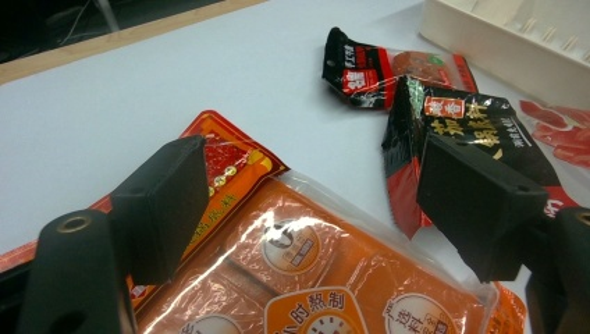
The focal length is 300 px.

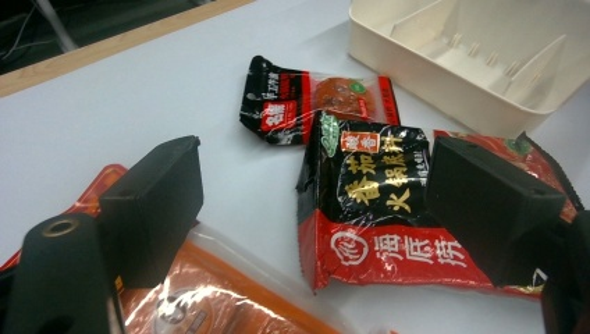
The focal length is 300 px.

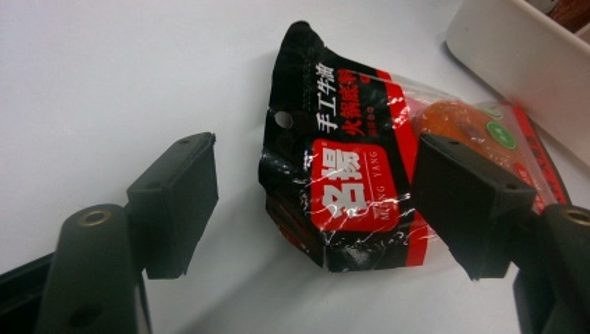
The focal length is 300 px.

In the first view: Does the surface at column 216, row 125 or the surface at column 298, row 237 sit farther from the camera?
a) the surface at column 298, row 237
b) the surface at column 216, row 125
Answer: b)
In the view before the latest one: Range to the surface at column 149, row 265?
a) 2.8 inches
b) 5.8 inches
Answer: a)
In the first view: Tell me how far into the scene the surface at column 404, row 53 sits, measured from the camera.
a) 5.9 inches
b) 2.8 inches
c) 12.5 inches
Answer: c)
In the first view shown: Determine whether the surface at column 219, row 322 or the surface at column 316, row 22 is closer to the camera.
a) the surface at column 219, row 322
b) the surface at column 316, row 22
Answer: a)
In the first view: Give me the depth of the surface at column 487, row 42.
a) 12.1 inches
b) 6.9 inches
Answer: a)
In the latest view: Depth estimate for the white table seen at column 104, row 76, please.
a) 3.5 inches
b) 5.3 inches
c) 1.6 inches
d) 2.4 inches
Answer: b)
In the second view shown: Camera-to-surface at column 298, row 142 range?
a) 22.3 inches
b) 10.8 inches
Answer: b)
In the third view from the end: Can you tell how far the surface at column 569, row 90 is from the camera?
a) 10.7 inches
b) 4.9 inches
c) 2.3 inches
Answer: a)
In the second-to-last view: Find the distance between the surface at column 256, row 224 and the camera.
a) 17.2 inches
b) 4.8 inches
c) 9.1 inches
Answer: c)
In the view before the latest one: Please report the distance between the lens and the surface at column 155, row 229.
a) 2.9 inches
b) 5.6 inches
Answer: a)
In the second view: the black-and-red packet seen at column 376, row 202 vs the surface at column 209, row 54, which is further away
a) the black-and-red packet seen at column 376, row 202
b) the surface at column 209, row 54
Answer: b)
